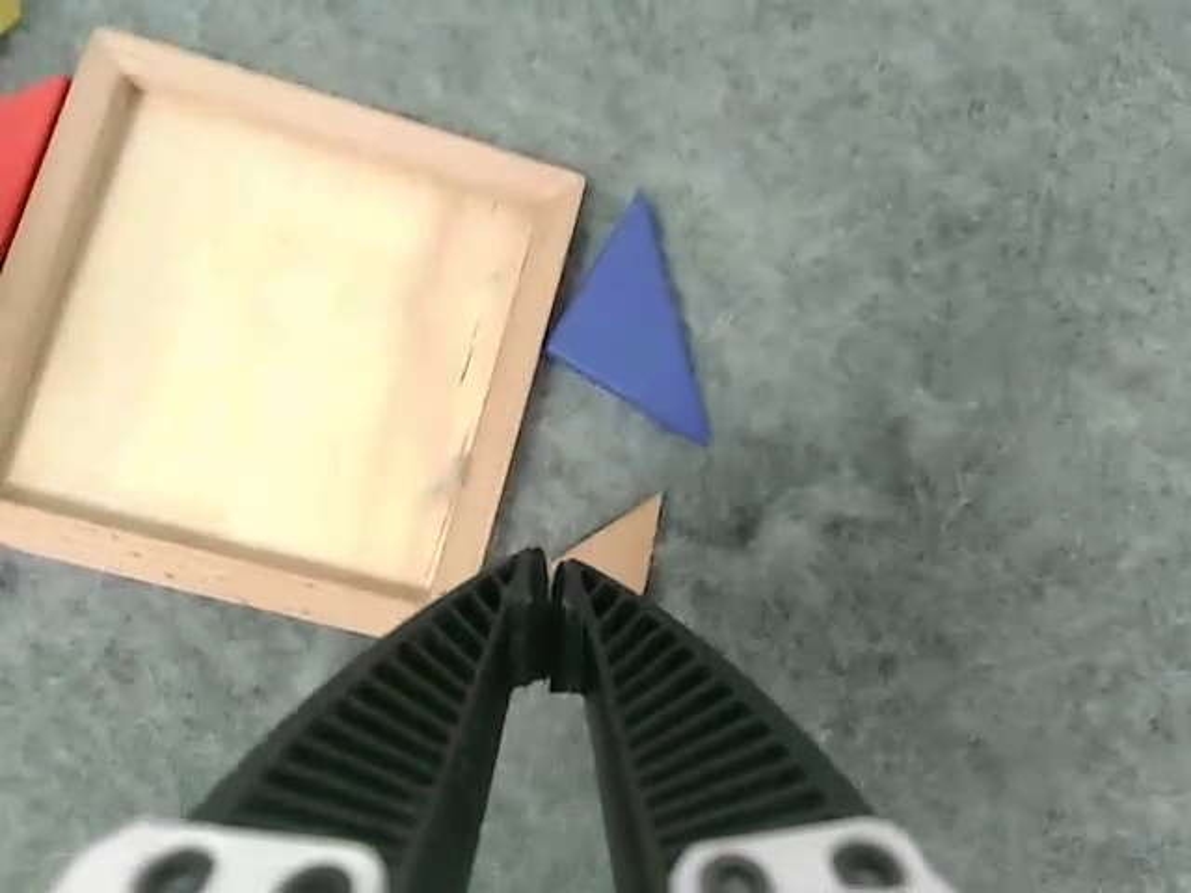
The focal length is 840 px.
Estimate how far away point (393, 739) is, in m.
0.093
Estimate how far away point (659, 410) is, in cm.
21.1
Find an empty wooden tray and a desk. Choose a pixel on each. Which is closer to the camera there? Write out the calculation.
Empty wooden tray: pixel (512, 384), depth ≈ 20.4 cm
Desk: pixel (931, 281), depth ≈ 23.2 cm
Compare the depths: 20.4 < 23.2
Closer: empty wooden tray
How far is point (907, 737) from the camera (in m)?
0.218
